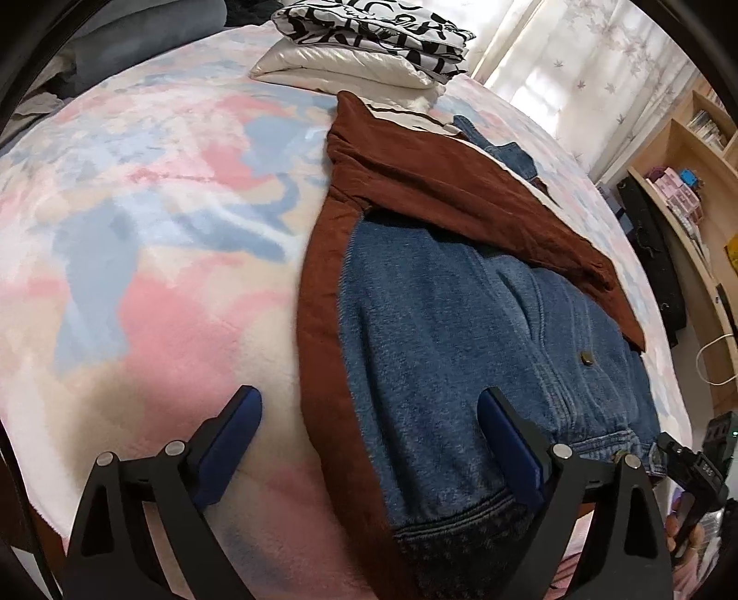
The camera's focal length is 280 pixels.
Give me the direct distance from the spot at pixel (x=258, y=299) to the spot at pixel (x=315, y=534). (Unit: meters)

Somewhere around 0.104 m.

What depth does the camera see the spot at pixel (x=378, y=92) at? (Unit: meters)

Depth: 0.333 m.

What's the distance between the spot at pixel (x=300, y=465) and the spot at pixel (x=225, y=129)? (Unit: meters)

Close to 0.276 m.

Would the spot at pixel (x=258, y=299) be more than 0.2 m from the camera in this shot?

Nope.

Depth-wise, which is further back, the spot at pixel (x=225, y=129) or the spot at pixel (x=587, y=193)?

The spot at pixel (x=587, y=193) is more distant.

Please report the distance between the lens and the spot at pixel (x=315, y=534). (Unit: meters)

Close to 0.082 m.

